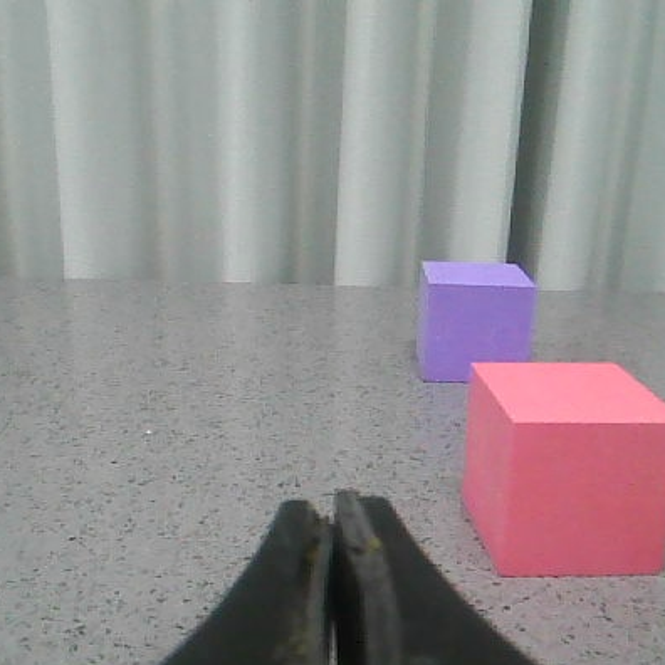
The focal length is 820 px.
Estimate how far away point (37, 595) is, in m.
0.279
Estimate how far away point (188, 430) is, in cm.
40.8
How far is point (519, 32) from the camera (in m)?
0.648
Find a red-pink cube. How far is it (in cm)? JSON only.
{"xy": [571, 471], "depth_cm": 28.3}
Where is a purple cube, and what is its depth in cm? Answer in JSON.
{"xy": [476, 321], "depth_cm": 47.1}
